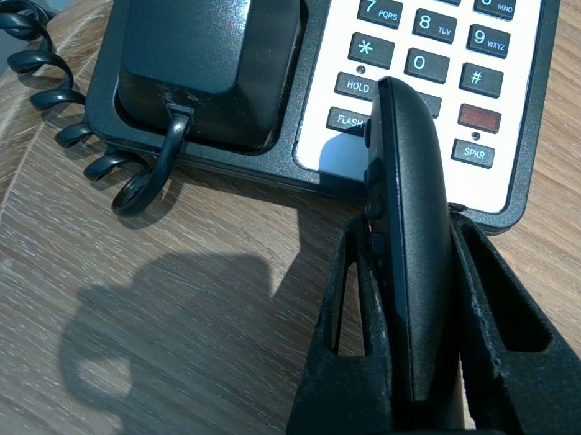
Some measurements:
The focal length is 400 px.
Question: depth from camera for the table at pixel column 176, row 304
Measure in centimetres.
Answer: 16.1 centimetres.

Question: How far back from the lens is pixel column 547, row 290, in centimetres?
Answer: 15.0 centimetres.

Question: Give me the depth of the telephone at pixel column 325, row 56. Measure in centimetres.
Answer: 14.3 centimetres.

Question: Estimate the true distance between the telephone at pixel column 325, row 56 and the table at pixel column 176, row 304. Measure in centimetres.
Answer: 11.0 centimetres.

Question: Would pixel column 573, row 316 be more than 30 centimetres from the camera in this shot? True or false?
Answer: False.

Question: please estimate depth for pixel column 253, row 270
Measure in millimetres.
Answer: 163 millimetres.

